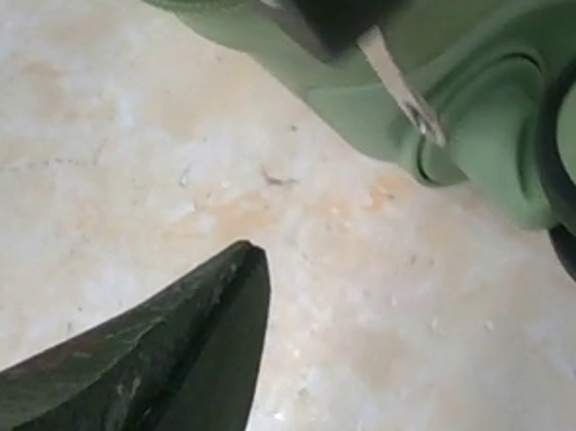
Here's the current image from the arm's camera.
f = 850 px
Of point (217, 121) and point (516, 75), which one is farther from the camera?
Point (217, 121)
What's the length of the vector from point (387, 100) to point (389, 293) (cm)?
About 6.7 cm
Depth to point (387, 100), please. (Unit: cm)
About 19.6 cm
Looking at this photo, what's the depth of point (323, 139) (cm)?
About 26.9 cm
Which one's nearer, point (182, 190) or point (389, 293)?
Point (389, 293)
